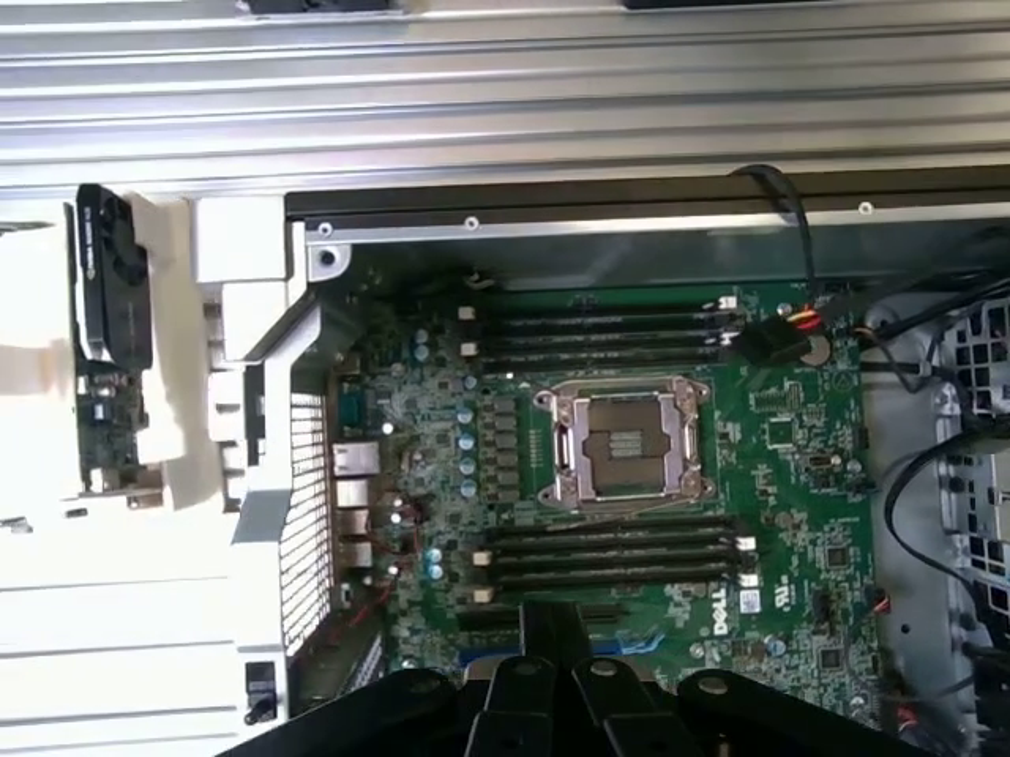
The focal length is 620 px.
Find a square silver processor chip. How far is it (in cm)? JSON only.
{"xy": [625, 432], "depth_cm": 36.3}
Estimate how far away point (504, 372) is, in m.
0.36
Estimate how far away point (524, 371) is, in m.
0.36
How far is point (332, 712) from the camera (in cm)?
9.2
